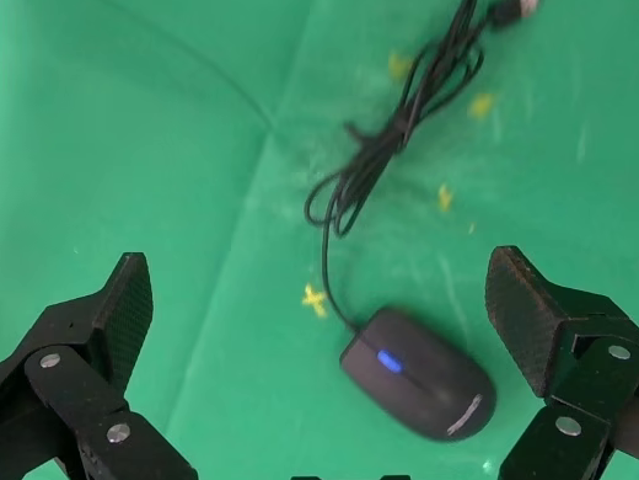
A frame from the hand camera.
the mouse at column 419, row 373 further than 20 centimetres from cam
Yes
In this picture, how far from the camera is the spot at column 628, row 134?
32.6 centimetres
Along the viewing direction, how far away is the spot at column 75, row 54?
26.1 centimetres
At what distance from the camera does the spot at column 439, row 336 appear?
33.7 centimetres
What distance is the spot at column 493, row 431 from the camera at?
37.0 centimetres
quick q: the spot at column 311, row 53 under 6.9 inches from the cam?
No
